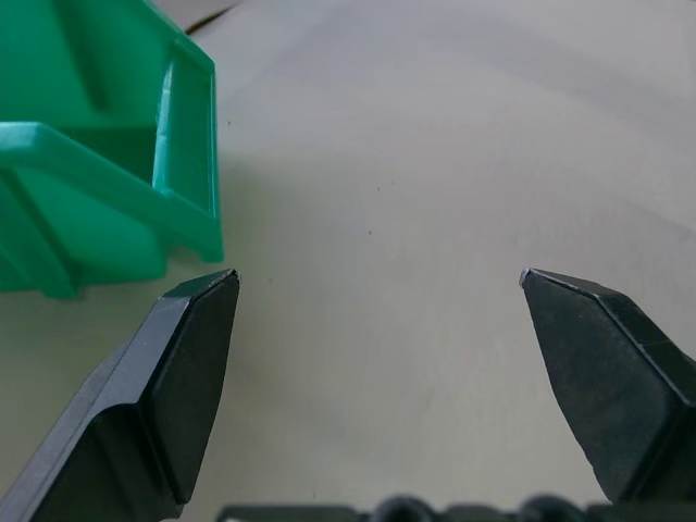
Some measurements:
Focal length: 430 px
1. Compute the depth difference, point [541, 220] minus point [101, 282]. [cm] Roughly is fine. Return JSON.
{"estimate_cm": 6}
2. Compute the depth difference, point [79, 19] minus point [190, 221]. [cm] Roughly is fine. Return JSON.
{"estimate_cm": 4}
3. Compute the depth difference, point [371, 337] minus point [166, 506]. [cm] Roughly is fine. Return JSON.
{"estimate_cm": 11}
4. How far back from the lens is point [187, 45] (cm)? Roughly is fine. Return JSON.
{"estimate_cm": 19}
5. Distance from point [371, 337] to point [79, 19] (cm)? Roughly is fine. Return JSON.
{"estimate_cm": 19}
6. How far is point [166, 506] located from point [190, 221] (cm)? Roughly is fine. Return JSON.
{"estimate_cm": 10}
